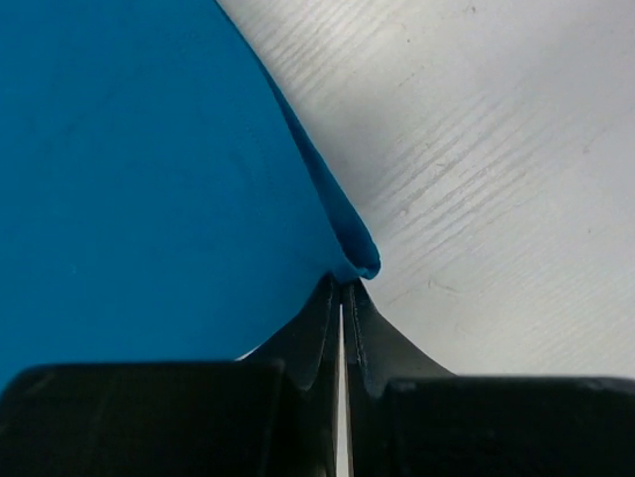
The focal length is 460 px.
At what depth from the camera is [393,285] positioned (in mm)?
196

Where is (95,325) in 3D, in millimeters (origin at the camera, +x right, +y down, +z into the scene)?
(-98, 39, 208)

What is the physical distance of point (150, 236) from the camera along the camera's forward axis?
0.192 m

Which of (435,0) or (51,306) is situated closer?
(435,0)

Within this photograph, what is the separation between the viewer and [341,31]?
0.549 ft

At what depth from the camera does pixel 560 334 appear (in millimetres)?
199

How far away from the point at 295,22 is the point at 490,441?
168mm

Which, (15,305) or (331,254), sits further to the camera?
(15,305)

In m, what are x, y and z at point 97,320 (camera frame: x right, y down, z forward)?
(-0.097, 0.036, 0.206)

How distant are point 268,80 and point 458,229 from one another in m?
0.097

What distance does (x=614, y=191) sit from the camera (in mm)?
179

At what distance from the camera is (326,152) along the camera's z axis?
181mm

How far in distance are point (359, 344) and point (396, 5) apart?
131 millimetres

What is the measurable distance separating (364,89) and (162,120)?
0.078 metres

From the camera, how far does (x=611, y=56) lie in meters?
0.164

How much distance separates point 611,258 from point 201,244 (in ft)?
0.572

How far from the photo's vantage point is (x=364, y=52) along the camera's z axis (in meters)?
0.169

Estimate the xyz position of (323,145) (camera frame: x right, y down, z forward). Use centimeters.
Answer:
(0.2, -3.7, 18.0)

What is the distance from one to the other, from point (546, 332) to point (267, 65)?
6.51 inches

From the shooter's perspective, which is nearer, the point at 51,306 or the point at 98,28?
the point at 98,28

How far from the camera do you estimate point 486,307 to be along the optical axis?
19.7 cm
